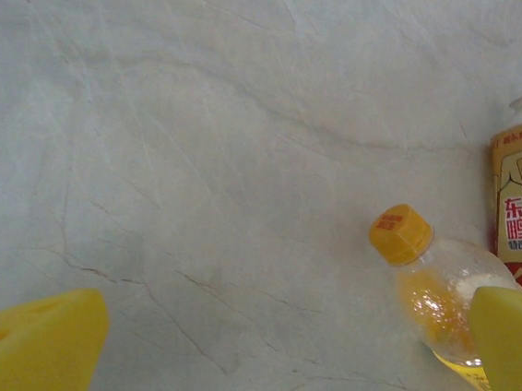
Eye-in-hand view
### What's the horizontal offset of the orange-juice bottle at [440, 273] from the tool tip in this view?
Right: 8.3 centimetres.

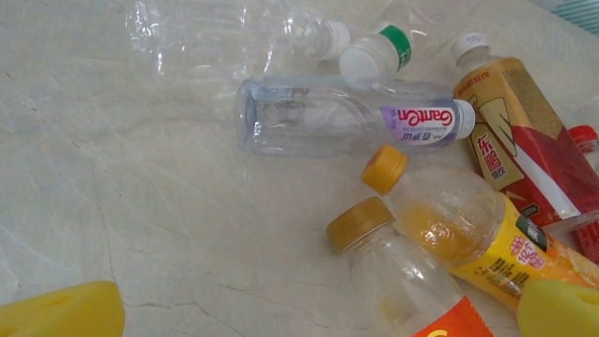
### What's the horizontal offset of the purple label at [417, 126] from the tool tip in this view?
Right: 6.9 centimetres.

